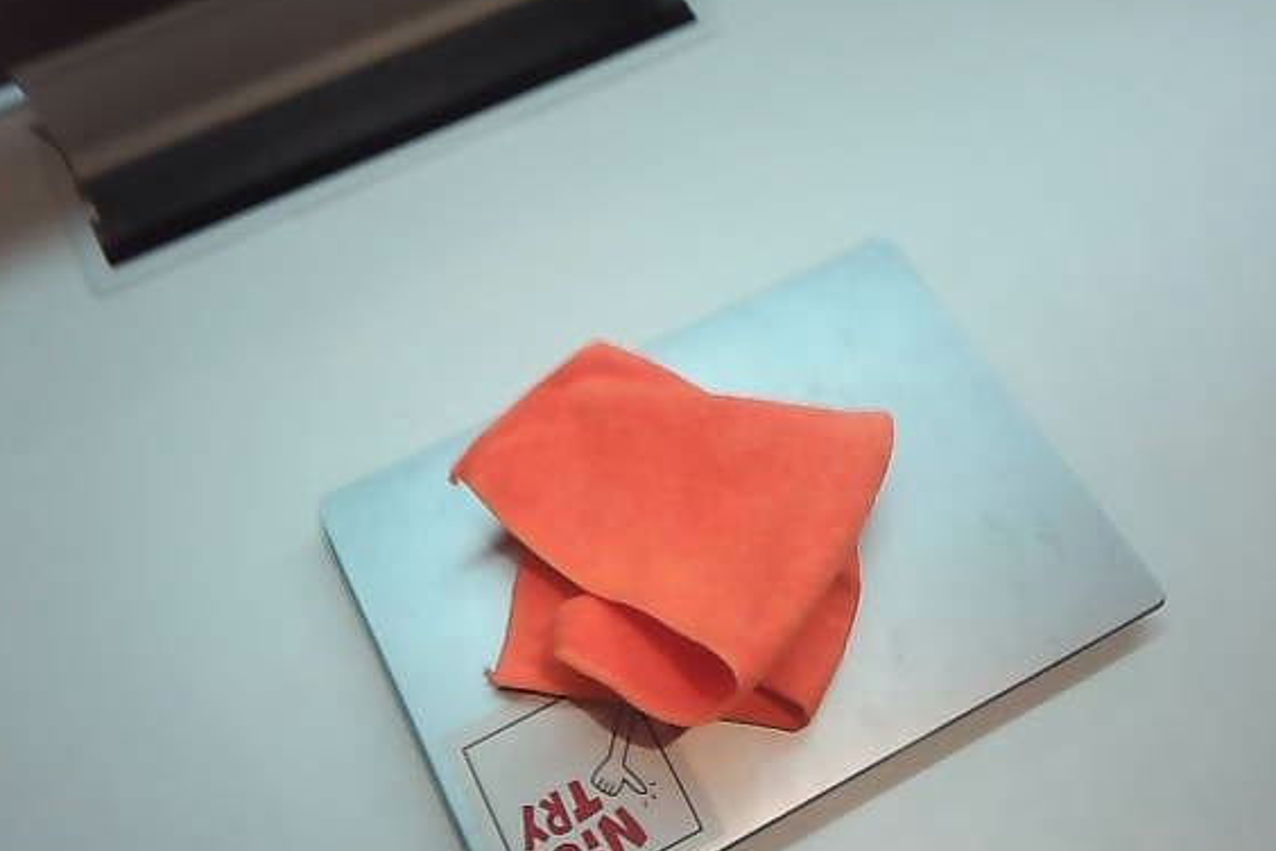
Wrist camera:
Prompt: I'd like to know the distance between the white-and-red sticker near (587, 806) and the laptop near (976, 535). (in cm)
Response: Just about 21.8cm.

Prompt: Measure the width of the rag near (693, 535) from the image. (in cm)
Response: Something like 17.6cm.

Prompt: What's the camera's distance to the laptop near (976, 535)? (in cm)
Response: Approximately 47.9cm.

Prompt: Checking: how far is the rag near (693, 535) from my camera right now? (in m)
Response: It's 0.437m away.

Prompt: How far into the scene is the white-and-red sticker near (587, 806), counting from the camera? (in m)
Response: Estimated at 0.437m.

